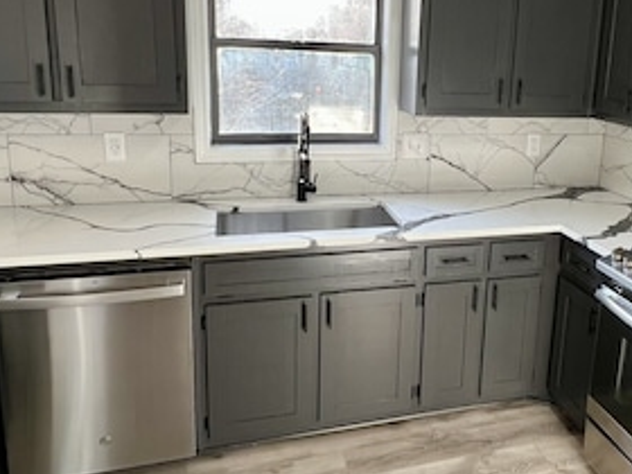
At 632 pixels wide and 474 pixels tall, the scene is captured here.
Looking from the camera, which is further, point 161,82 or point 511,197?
point 511,197

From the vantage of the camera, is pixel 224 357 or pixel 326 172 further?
pixel 326 172

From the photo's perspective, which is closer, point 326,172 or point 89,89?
point 89,89

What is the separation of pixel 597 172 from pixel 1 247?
9.22 feet

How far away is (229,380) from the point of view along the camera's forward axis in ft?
8.07

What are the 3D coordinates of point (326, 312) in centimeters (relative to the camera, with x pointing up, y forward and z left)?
(-29, 242, -7)

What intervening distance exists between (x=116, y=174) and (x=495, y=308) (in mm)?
1780

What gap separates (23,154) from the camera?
2671 millimetres

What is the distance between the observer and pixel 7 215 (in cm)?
262

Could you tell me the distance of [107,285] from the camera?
2218mm

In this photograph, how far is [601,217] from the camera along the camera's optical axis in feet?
8.24

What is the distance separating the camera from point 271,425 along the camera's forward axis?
2549mm

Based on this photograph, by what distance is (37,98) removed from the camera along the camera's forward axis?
92.8 inches

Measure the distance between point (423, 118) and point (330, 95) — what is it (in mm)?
483

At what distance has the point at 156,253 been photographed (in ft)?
7.23

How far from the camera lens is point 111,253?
2.18 meters

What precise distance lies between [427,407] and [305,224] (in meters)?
1.00

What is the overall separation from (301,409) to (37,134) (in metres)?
1.59

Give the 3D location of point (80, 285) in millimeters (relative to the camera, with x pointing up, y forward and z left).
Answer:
(-142, 2206, 767)

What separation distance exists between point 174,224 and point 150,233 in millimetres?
126

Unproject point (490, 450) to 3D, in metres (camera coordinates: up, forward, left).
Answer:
(-0.90, 2.52, -0.78)
